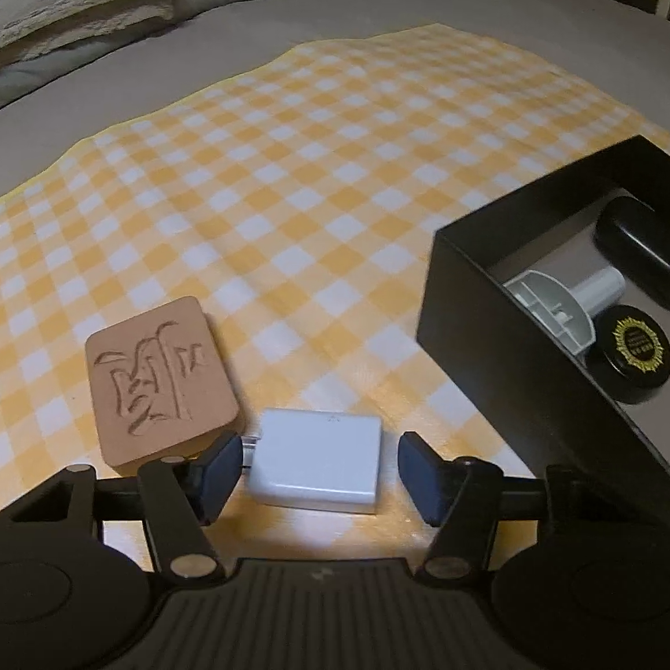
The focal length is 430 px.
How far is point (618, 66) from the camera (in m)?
0.44
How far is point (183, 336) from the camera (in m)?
0.19
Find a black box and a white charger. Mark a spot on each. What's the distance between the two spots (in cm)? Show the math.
Black box: at (538, 394), depth ~ 13.5 cm
White charger: at (310, 459), depth ~ 15.2 cm
Gap in the image plane ~ 8.3 cm
Depth gap = 15.2 - 13.5 = 1.7 cm
Total distance = sqrt(gap in the image plane**2 + depth gap**2) = sqrt(8.3**2 + 1.7**2) = 8.5 cm
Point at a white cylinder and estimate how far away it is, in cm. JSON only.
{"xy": [603, 287], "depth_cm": 18.7}
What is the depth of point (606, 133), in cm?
32.0
